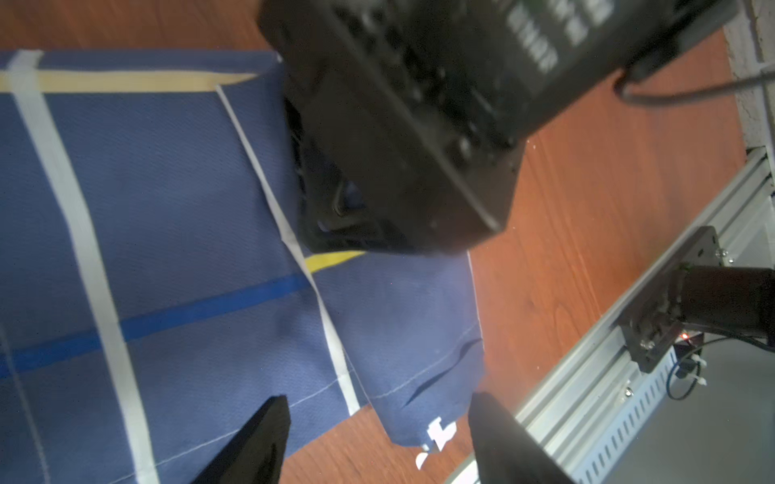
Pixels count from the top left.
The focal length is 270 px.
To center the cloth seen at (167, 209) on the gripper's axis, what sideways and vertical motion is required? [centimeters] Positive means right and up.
-10.8, 4.2
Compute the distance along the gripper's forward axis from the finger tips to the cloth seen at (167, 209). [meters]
0.066
